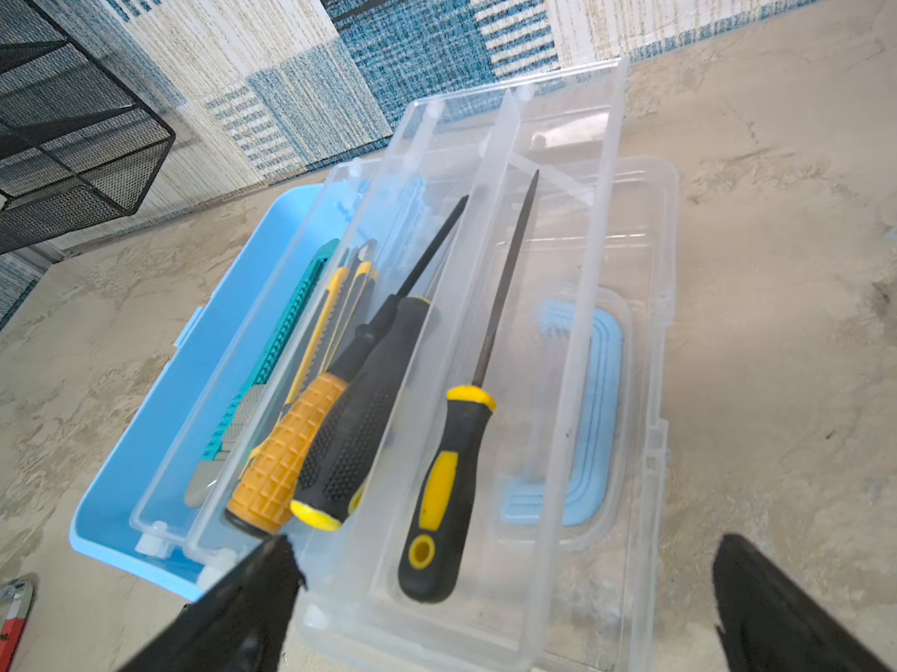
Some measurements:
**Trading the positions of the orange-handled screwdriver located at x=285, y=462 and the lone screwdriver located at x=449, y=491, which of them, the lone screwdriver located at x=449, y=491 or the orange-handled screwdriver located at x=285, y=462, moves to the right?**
the orange-handled screwdriver

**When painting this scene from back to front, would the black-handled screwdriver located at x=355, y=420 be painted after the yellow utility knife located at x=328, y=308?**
yes

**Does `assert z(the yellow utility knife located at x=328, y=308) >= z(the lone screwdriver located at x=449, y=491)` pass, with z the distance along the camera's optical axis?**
yes

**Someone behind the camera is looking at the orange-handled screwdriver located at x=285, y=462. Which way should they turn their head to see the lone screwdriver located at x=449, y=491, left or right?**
right

